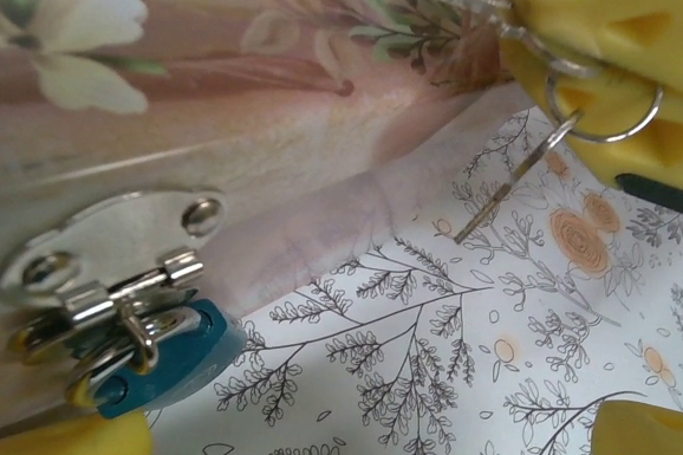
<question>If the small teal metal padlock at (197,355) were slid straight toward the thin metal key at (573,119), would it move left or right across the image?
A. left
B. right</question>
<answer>B.</answer>
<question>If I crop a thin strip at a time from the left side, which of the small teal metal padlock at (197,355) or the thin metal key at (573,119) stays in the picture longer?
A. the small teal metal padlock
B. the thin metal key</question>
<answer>B.</answer>
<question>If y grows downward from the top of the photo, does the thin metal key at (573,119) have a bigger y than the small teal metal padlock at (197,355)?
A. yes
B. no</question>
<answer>B.</answer>
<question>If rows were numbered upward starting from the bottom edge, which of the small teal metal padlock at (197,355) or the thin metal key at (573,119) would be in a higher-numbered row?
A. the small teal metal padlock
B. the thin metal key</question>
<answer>B.</answer>
